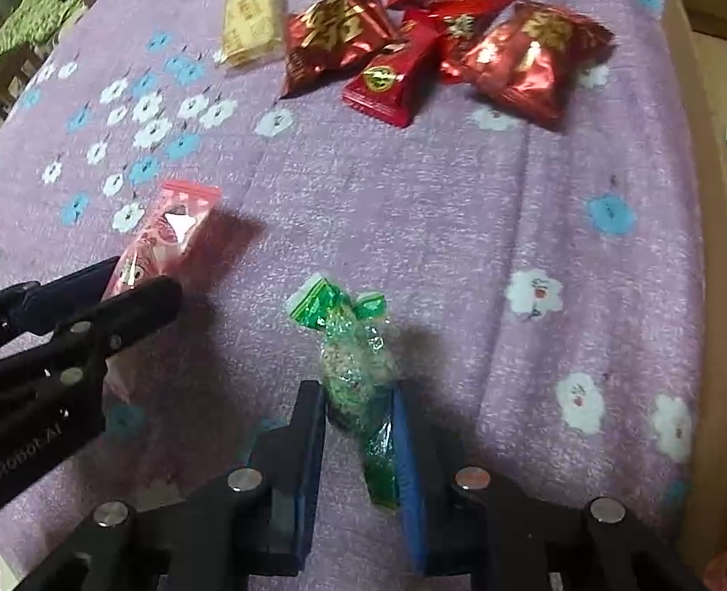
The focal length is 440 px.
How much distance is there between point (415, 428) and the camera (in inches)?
3.86

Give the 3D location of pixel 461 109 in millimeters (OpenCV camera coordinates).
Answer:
(43, -81, 178)

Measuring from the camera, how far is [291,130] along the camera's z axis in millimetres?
198

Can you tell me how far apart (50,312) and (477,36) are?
21.5 cm

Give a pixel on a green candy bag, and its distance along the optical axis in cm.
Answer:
(353, 361), 11.6 cm

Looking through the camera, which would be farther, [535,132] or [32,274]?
[32,274]

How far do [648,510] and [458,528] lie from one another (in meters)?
0.092

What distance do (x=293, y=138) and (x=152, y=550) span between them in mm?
179

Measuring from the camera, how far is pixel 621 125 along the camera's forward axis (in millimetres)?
156

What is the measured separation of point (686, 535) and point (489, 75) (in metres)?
0.191

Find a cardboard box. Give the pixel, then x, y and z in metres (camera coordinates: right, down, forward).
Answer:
(714, 254), at (0.122, -0.013, 0.117)

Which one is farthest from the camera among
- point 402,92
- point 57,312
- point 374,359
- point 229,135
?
point 229,135

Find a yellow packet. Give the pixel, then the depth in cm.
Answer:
[254,20], 22.3 cm

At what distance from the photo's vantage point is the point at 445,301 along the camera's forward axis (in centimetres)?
15.5

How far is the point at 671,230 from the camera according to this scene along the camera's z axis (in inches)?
5.39

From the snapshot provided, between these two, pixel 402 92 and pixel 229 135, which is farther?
pixel 229 135

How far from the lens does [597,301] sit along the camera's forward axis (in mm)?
140

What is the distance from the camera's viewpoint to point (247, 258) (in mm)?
181

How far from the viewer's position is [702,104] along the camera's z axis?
4.81 inches

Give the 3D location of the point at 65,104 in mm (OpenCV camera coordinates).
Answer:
(-239, -150, 270)
